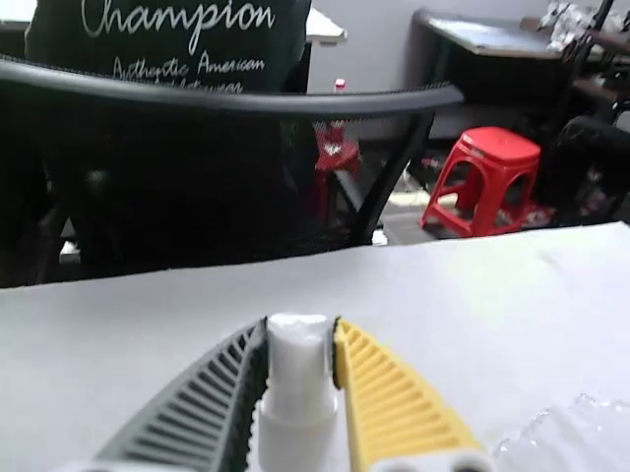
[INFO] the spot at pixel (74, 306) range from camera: 44.2 centimetres
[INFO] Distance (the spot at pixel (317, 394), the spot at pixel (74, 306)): 39.8 centimetres
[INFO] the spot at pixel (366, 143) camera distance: 55.8 centimetres
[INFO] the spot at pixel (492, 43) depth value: 189.1 centimetres
